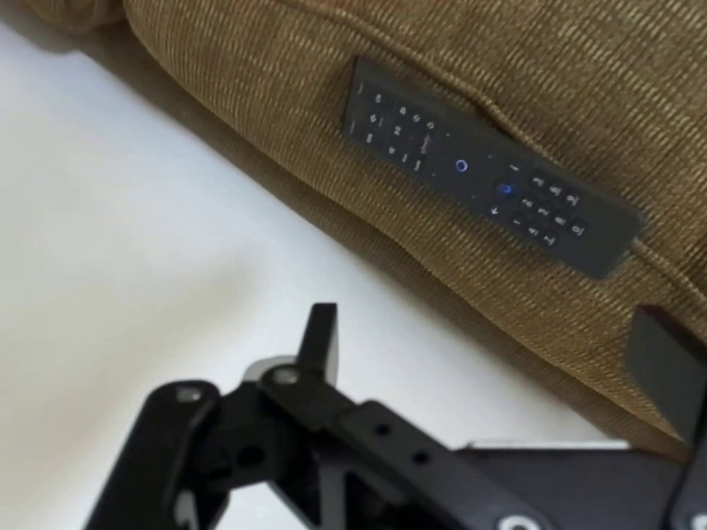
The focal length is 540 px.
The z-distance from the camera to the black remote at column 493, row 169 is 295 millimetres.
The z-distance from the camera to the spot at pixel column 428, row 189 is 334 millimetres.
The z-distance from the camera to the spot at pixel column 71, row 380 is 453 millimetres.
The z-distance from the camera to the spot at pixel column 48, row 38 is 483 millimetres.
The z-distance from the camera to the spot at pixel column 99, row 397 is 453 millimetres.
